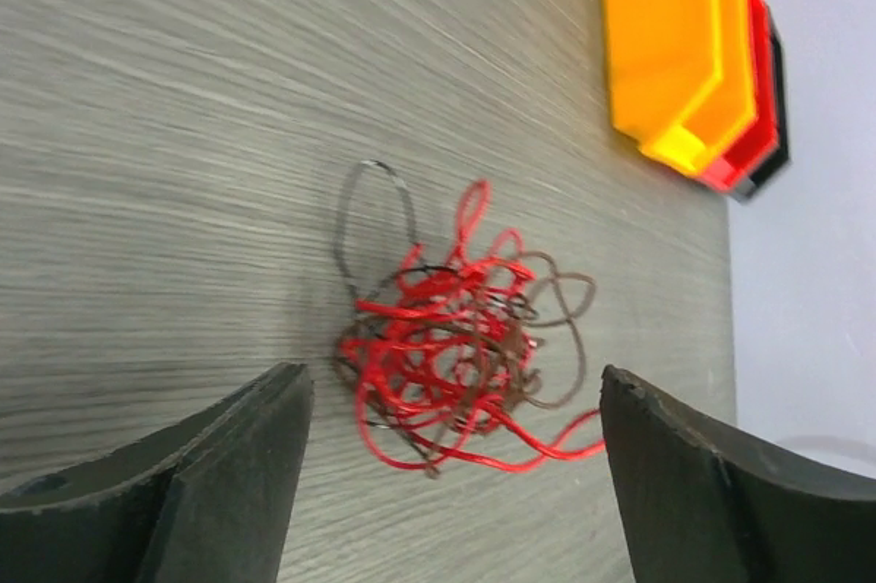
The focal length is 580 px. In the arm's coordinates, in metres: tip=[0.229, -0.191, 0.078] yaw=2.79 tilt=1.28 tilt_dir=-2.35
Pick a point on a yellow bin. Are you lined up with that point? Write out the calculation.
Yellow bin: pixel (676, 13)
Going straight down, the gripper lands at: (300, 389)
Offset right in the picture: about 0.239 m
Offset up in the picture: about 0.260 m
Picture right, in the arm's axes = (cos(yaw), sin(yaw)) = (cos(2.79), sin(2.79)) = (-0.939, 0.344)
Picture up, in the arm's axes = (-sin(yaw), cos(yaw)) = (-0.344, -0.939)
Move = offset right * picture right + offset up * picture up = 0.239 * (-0.939, 0.344) + 0.260 * (-0.344, -0.939) = (-0.314, -0.162) m
Goal = tip + move = (0.229, -0.191) + (-0.314, -0.162) = (-0.085, -0.353) m
Length of the move = sqrt((-0.314)^2 + (-0.162)^2) = 0.353 m
Lined up (within 0.02 m)? 0.353 >= 0.02, so no
